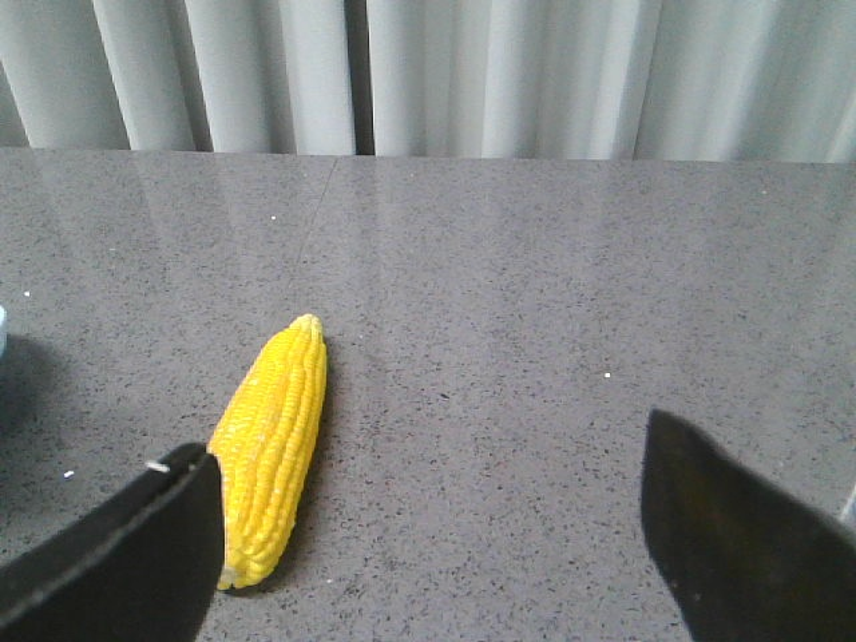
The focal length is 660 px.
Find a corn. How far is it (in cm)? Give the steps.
Pixel: (262, 440)
Endpoints: (212, 437), (307, 462)
Span in pixels = sqrt((307 - 212)^2 + (462 - 437)^2) = 98 px
Physical span: about 4.8 cm
Distance = focal length * physical span / span in pixels = 660 * 4.8 / 98 = 32.3 cm
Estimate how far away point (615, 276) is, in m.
0.517
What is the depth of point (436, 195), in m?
0.627
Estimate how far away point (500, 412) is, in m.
0.398
